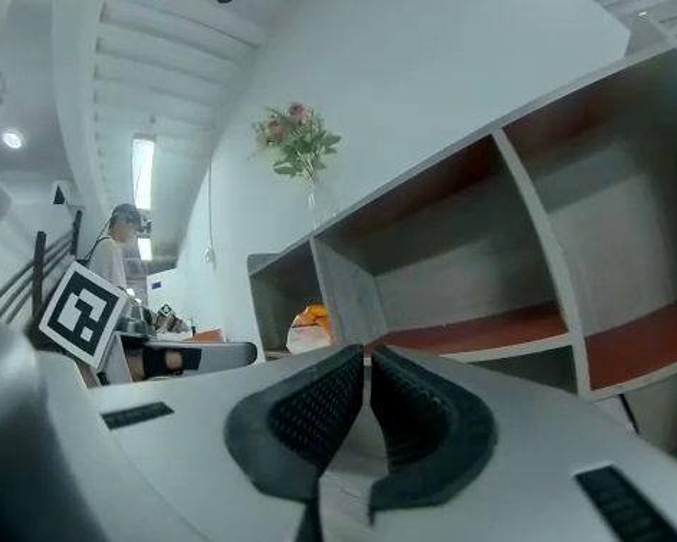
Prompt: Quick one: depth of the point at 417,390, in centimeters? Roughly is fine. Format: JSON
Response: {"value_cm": 7}

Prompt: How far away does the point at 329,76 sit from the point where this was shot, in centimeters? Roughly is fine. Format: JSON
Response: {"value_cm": 51}

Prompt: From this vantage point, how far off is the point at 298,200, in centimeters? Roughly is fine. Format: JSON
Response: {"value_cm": 65}

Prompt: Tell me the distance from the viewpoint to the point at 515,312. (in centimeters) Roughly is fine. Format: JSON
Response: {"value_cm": 25}

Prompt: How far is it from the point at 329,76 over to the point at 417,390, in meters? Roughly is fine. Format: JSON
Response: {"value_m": 0.77}

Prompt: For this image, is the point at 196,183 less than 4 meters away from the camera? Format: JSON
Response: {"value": true}

